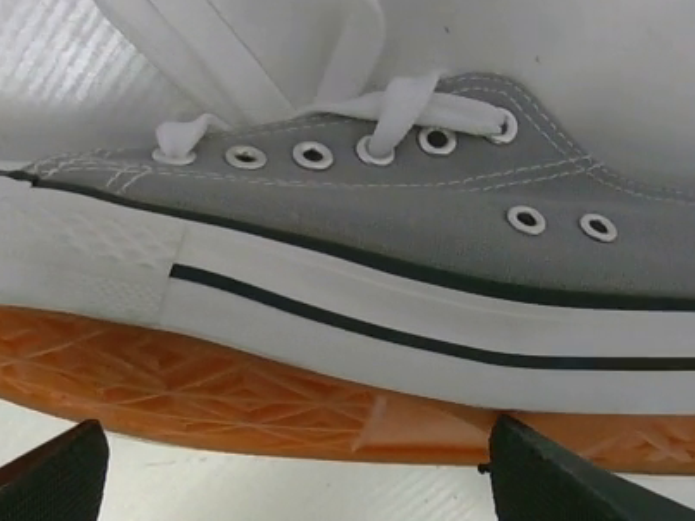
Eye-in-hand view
If you extend the line from the grey shoe through the outsole beyond the outsole, does it keep heading left or right horizontally?
left
To slide the outsole toward the grey shoe, which way should I push it, right or left, from the camera's view?
right
Calling sorted(objects, key=lambda o: o.y) on pixel coordinates with y pointing down, which is last, the grey shoe or the outsole?
the outsole
